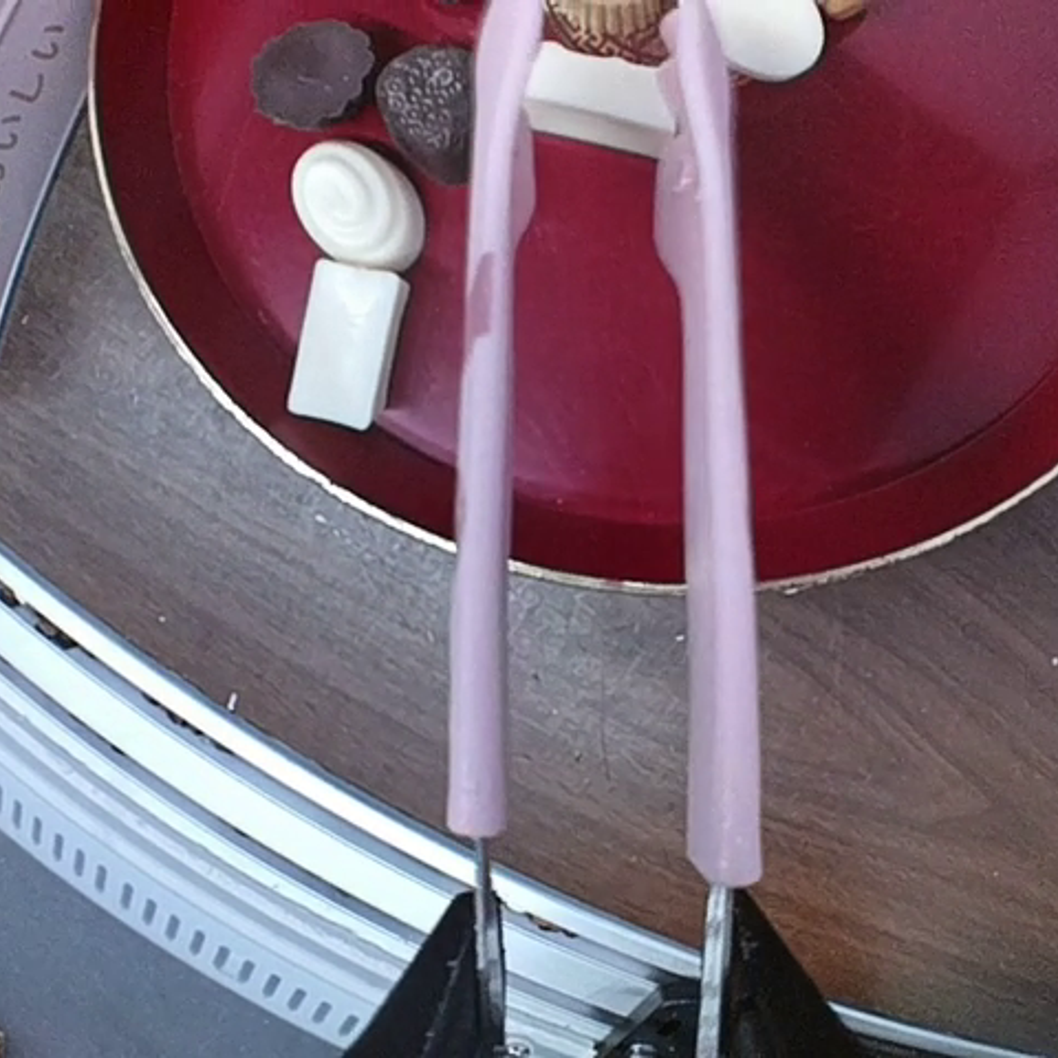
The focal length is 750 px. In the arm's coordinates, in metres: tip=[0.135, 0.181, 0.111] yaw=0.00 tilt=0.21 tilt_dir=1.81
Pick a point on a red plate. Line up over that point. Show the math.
Red plate: at (984, 197)
Where the gripper would land: (620, 648)
Gap right in the picture ≈ 0.096 m
Gap up in the picture ≈ 0.119 m
Picture right, in the arm's axes = (cos(yaw), sin(yaw)) = (cos(0.00), sin(0.00)) = (1.000, 0.000)
Picture up, in the arm's axes = (-sin(yaw), cos(yaw)) = (0.000, 1.000)
Move = gap right · picture right + gap up · picture up = 0.096 · (1.000, 0.000) + 0.119 · (0.000, 1.000) = (0.096, 0.119) m
New position = tip + move = (0.135, 0.181) + (0.096, 0.119) = (0.231, 0.300) m
Length of the move = √(0.096² + 0.119²) = 0.153 m
Lined up before moving (within 0.02 m)? 0.153 ≥ 0.02, so no
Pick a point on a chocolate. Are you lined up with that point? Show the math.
Chocolate: at (311, 71)
Where the gripper would land: (620, 648)
Gap right in the picture ≈ -0.067 m
Gap up in the picture ≈ 0.147 m
Picture right, in the arm's axes = (cos(yaw), sin(yaw)) = (cos(0.00), sin(0.00)) = (1.000, 0.000)
Picture up, in the arm's axes = (-sin(yaw), cos(yaw)) = (0.000, 1.000)
Move = gap right · picture right + gap up · picture up = -0.067 · (1.000, 0.000) + 0.147 · (0.000, 1.000) = (-0.067, 0.147) m
New position = tip + move = (0.135, 0.181) + (-0.067, 0.147) = (0.068, 0.328) m
Length of the move = √((-0.067)² + 0.147²) = 0.162 m
Lined up (within 0.02 m)? 0.162 ≥ 0.02, so no
